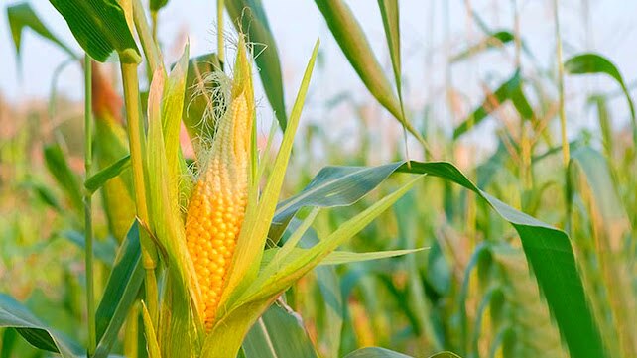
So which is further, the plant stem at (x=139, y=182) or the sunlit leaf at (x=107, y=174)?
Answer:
The sunlit leaf.
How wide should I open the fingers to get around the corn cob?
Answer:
Around 3.8cm.
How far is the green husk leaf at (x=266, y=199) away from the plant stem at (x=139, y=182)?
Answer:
Around 9.7cm.
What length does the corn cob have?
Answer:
Around 20.0cm.
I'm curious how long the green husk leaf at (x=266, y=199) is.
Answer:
Around 19.9cm.
